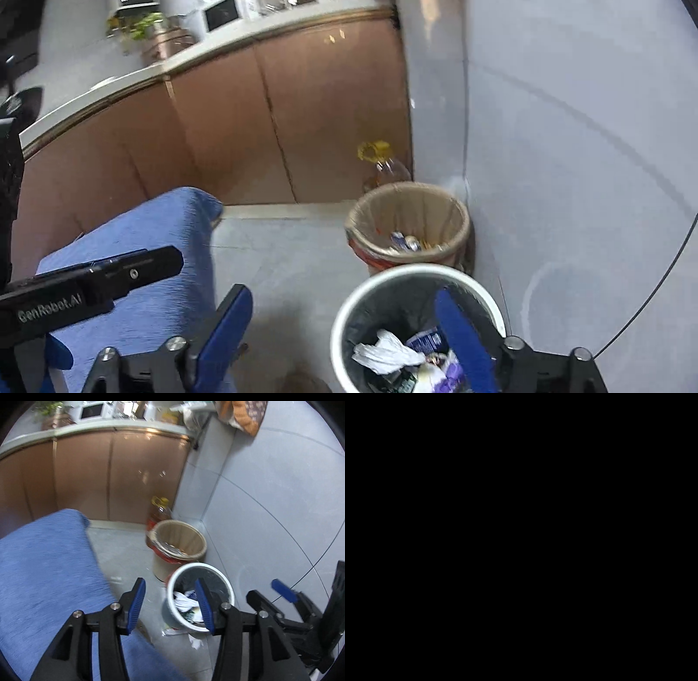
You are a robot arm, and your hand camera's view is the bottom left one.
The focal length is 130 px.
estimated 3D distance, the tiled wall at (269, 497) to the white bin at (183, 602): 44.8 centimeters
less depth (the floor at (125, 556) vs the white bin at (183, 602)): the white bin
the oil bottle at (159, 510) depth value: 77.1 centimeters
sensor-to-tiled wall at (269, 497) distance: 30.2 centimeters
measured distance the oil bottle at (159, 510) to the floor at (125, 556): 35.4 centimeters
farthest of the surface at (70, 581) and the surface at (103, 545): the surface at (103, 545)
